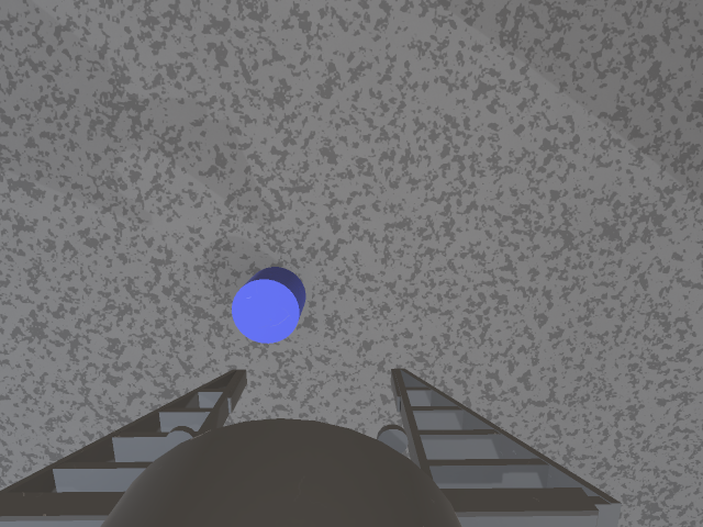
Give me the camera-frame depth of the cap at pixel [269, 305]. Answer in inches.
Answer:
6.6 in
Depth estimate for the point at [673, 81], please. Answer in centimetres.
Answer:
17.1 cm
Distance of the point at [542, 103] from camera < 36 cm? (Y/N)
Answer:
Y
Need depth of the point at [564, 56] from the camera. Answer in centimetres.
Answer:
16.9 cm
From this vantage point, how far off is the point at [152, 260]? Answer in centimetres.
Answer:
18.9 cm
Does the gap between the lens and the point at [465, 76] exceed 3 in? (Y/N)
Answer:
Y
